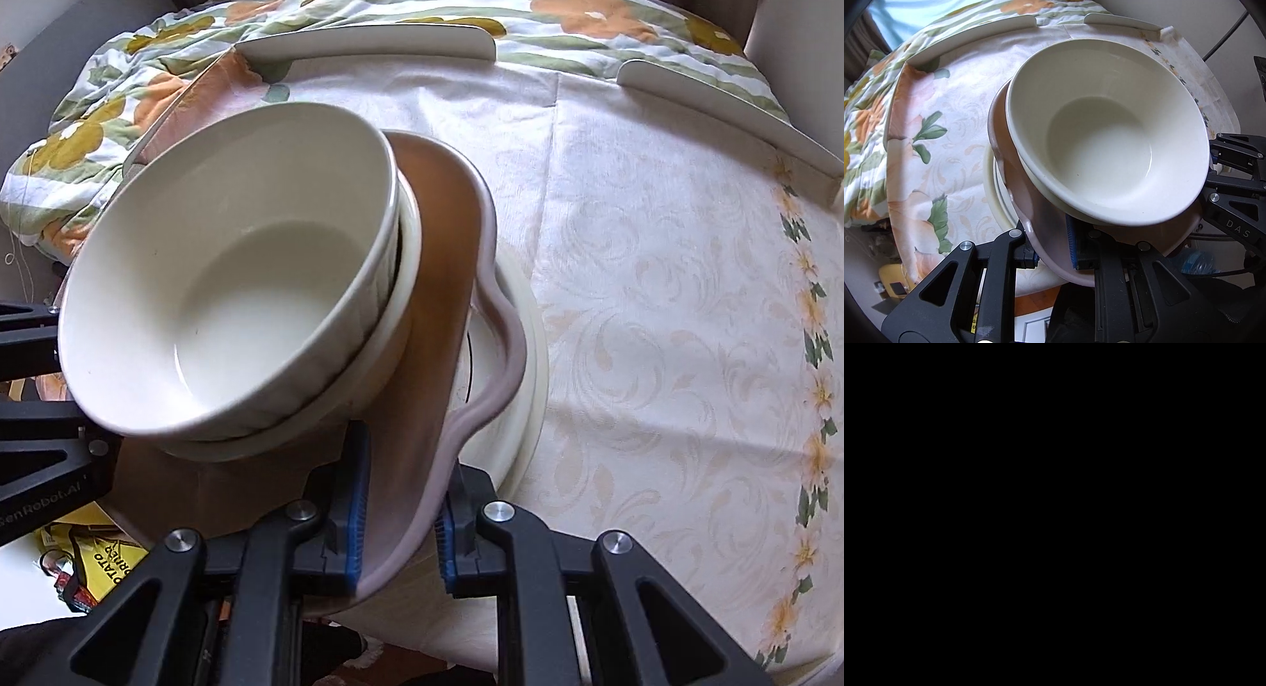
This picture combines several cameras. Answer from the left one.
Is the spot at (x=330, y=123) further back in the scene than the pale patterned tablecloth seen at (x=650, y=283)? No
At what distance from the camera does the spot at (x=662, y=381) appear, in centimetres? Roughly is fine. It's 17 centimetres away.
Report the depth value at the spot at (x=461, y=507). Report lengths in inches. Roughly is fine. The spot at (x=461, y=507) sits about 3 inches away.
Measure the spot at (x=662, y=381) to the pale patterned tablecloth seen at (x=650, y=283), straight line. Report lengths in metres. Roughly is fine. Around 0.06 metres, point to point.
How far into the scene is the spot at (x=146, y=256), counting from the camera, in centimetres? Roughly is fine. Depth: 10 centimetres.
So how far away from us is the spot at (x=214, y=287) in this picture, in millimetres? Maybe 122 millimetres.
